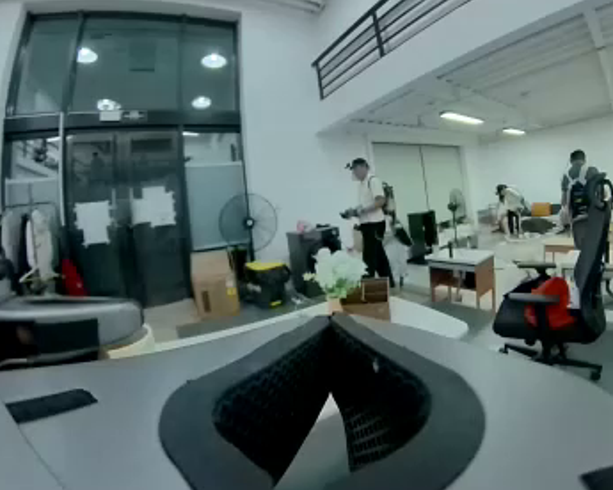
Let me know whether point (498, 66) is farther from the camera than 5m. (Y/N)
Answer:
N
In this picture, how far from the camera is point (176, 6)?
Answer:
Seen from the camera, point (176, 6) lies at a depth of 2.97m.
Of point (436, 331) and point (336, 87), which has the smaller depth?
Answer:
Of point (436, 331) and point (336, 87), nearest the camera position is point (436, 331).
